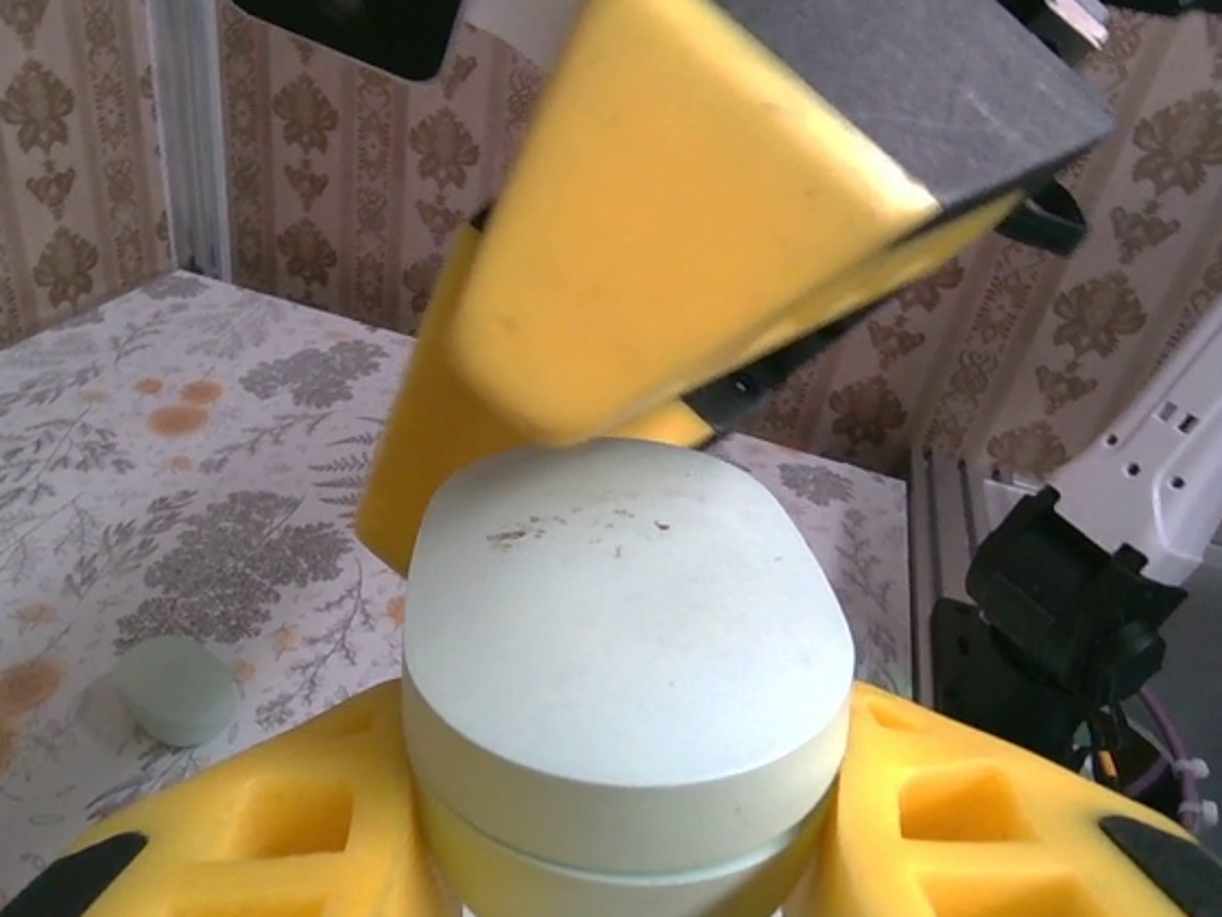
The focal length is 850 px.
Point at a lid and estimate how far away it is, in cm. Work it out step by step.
Pixel: (627, 684)
Edges: (406, 656), (852, 656)
Apparent size = 852 - 406 = 446 px
Real size ≈ 3.7 cm
Distance from the camera = focal length * real size / apparent size = 850 * 3.7 / 446 = 7.1 cm
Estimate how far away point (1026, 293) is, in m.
0.670
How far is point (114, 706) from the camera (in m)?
0.411
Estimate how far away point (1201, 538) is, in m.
0.379
